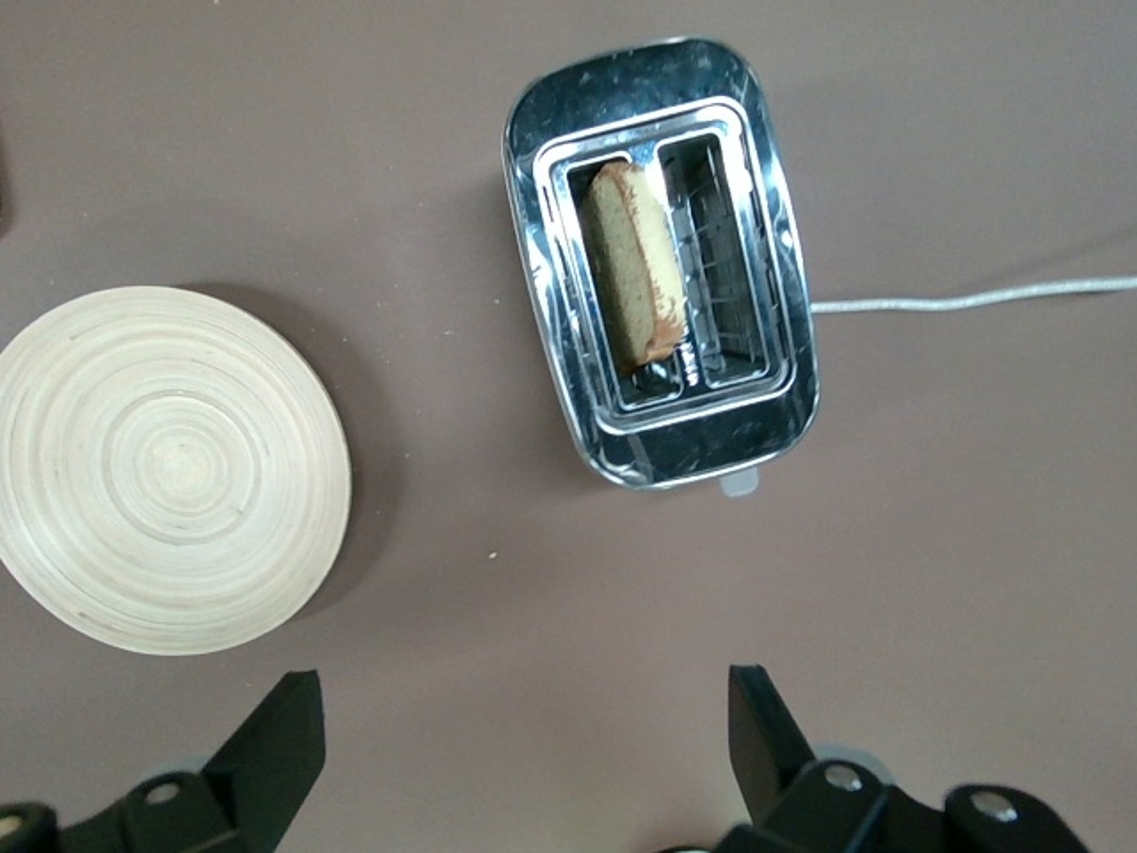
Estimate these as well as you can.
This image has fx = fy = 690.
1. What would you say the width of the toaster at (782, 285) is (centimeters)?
16 centimeters
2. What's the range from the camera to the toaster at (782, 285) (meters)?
0.39 meters
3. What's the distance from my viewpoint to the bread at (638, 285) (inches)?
15 inches
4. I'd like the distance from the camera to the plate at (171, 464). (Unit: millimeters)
562 millimeters
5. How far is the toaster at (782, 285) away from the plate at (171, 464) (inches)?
19 inches
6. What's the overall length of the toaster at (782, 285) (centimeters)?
25 centimeters
